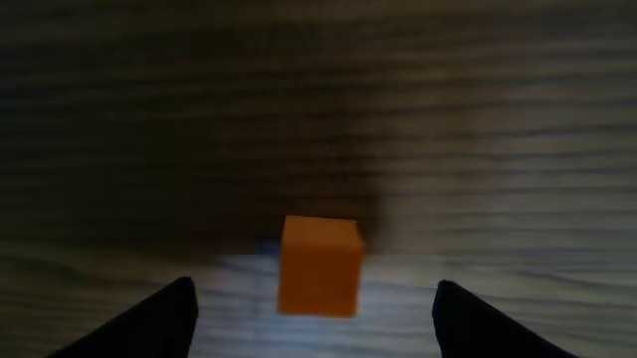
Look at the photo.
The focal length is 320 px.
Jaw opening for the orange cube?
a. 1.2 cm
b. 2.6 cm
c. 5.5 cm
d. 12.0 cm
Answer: b
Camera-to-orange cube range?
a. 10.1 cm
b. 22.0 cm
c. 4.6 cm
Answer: a
